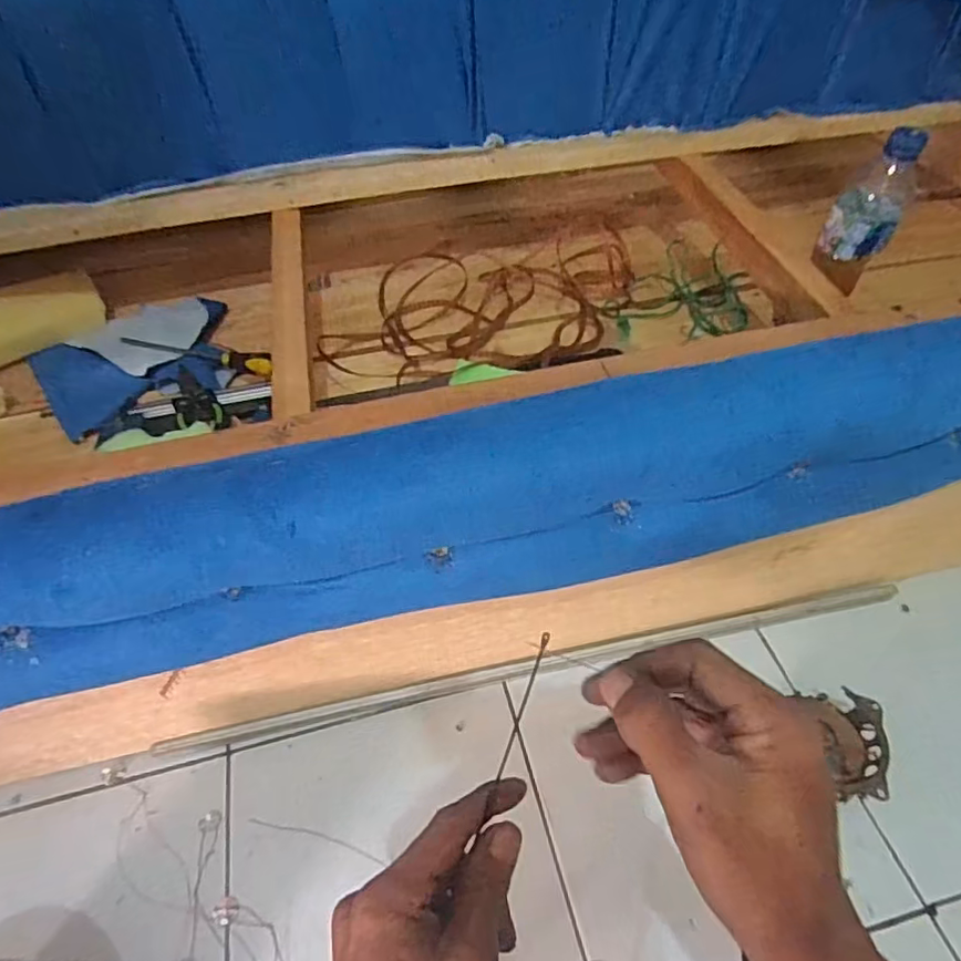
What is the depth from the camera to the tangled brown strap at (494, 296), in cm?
78.4
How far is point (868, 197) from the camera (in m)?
0.598
